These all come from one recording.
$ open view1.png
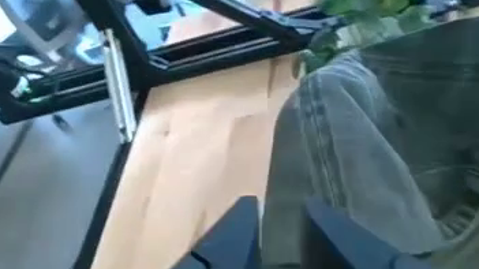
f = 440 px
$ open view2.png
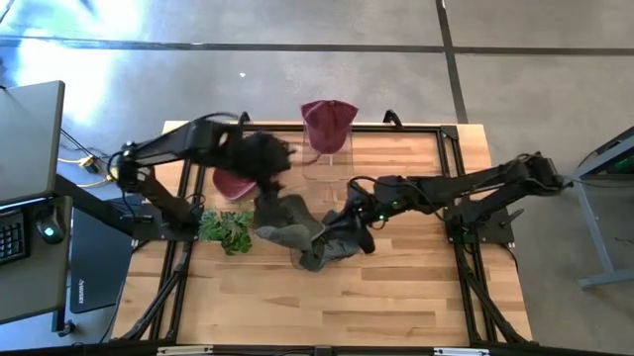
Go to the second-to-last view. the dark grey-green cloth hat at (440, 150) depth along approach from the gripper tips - 16 centimeters.
